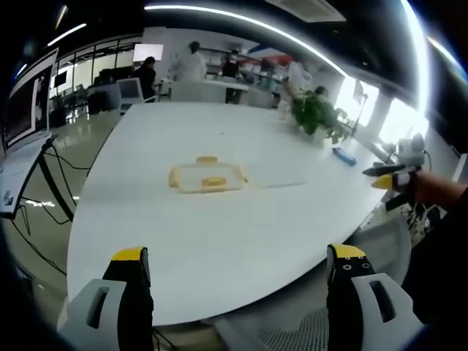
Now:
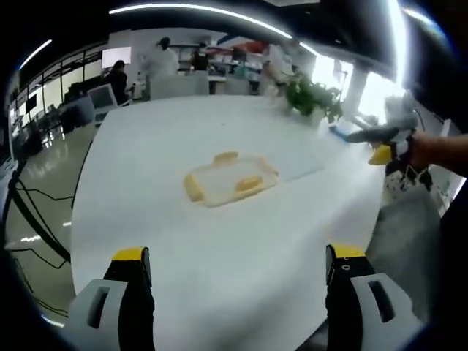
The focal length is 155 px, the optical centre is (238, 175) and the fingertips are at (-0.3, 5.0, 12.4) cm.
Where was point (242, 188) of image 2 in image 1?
[207, 184]
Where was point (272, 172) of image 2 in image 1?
[241, 178]
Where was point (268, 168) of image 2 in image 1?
[240, 174]
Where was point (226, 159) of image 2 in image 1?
[207, 161]
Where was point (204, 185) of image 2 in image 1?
[181, 177]
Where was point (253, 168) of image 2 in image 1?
[228, 172]
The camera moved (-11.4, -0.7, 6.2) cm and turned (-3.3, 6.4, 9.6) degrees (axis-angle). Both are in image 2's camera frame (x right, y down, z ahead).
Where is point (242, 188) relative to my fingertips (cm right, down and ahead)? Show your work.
In image 1: (207, 184)
Lens distortion: small
Corrected for the turn = (207, 184) rotated by (3.3, -6.4, -9.6) degrees = (190, 182)
Shift in x = 190 - 242 = -52 px
Pixels from centre = 190 - 238 = -48 px
Depth = (focal length × move right - pixels from centre × move ahead) / shift = (155 × (-11.4) - (-48) × 6.2) / (-52) = (-1767 - (-297.6)) / (-52) = -1469.4 / (-52) = 28.3 cm
Right of the camera = (x - centre x) × depth / focal length = (242 - 238) × 28.3 / 155 = 0.7 cm
Down from the camera = (y - centre y) × depth / focal length = (188 - 175) × 28.3 / 155 = 2.4 cm
Offset = (right, down, depth) - fingertips = (0.7, 2.4, 28.3) - (-0.3, 5.0, 12.4) = (1.0, -2.6, 15.9) cm
Between the fingers? no
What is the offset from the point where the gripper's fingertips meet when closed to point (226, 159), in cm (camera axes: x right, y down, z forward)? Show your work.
In image 1: (207, 161)
Lens distortion: small
Corrected for the turn = (207, 161) rotated by (3.3, -6.4, -9.6) degrees = (186, 158)
Shift in x = 186 - 226 = -40 px
Pixels from centre = 186 - 238 = -52 px
Depth = (focal length × move right - pixels from centre × move ahead) / shift = (155 × (-11.4) - (-52) × 6.2) / (-40) = (-1767 - (-322.4)) / (-40) = -1444.6 / (-40) = 36.1 cm
Right of the camera = (x - centre x) × depth / focal length = (226 - 238) × 36.1 / 155 = -2.8 cm
Down from the camera = (y - centre y) × depth / focal length = (159 - 175) × 36.1 / 155 = -3.7 cm
Offset = (right, down, depth) - fingertips = (-2.8, -3.7, 36.1) - (-0.3, 5.0, 12.4) = (-2.5, -8.7, 23.7) cm
Between the fingers? no
